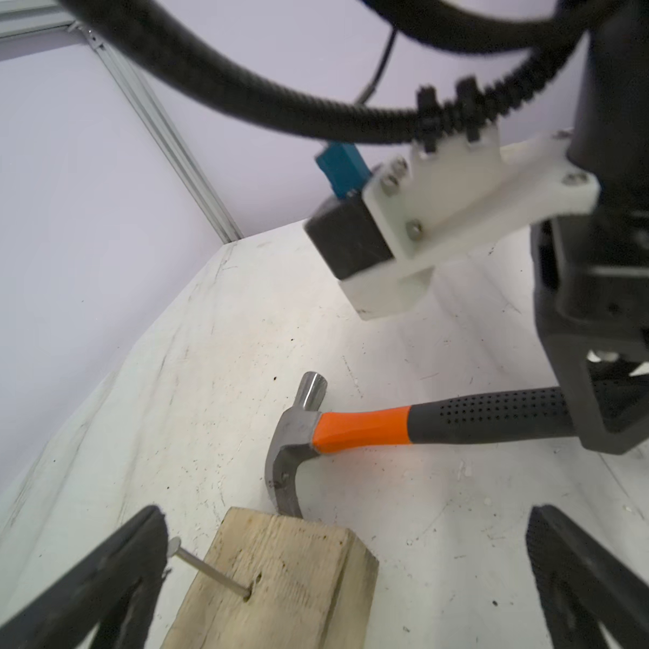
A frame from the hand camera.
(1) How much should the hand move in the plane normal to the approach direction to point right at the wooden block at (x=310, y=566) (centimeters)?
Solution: left: 2.0 centimeters / down: 7.8 centimeters
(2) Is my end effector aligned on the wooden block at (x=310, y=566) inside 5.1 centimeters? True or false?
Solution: false
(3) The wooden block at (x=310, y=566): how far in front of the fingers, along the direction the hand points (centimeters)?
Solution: 3.7 centimeters
